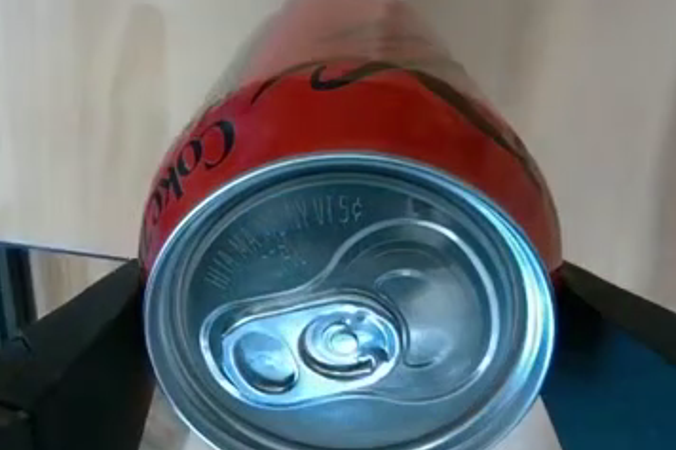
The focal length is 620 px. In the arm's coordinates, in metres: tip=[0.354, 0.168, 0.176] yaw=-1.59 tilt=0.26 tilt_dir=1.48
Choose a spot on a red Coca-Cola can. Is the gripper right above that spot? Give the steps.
Red Coca-Cola can: pixel (352, 331)
Going straight down, the gripper lands at: (342, 288)
Error right in the picture ≈ 0.006 m
Error up in the picture ≈ 0.008 m, after correcting for the viewing angle (in raw pixels, the point is below the landing spot)
Picture right, in the arm's axes = (cos(yaw), sin(yaw)) = (cos(-1.59), sin(-1.59)) = (-0.019, -1.000)
Picture up, in the arm's axes = (-sin(yaw), cos(yaw)) = (1.000, -0.019)
Move = error right × picture right + error up × picture up = 0.006 × (-0.019, -1.000) + 0.008 × (1.000, -0.019) = (0.008, -0.006) m
Target = tip + move = (0.354, 0.168) + (0.008, -0.006) = (0.362, 0.162) m
Distance to move = √(0.008² + (-0.006)²) = 0.010 m
Lined up (within 0.02 m)? 0.010 < 0.02, so yes
